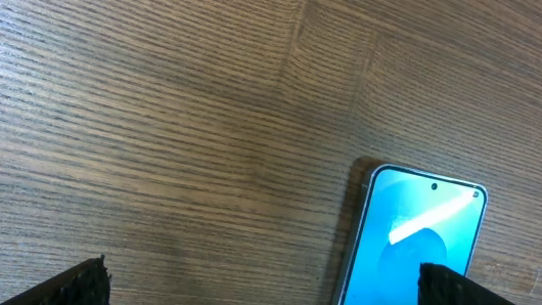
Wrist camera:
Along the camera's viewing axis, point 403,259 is 159 mm out.
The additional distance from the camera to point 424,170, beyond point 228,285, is 23 mm.
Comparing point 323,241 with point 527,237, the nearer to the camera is point 323,241.
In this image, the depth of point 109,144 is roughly 126 mm.
